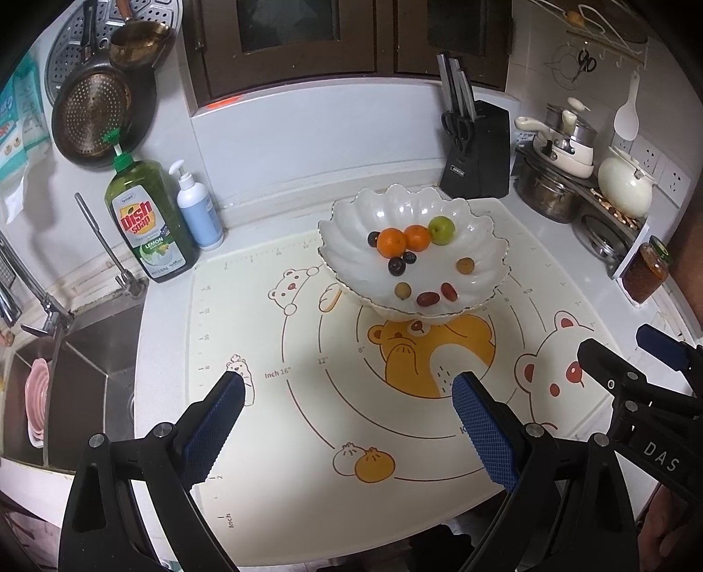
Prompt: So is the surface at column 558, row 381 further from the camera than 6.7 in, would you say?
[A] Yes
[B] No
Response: A

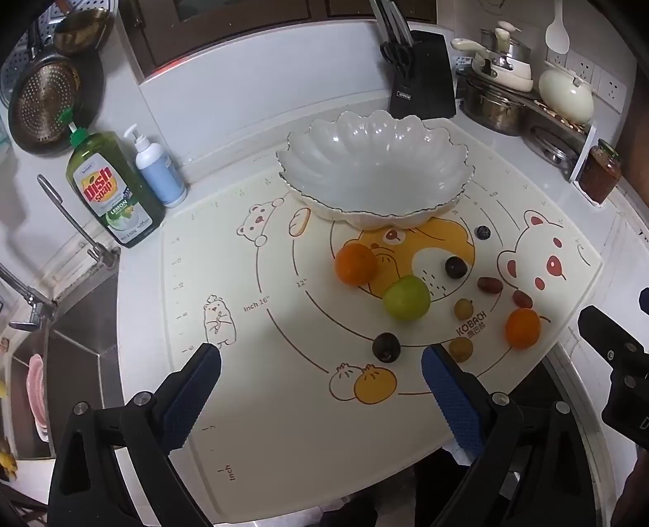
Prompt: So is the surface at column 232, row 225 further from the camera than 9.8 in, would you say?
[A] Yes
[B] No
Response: A

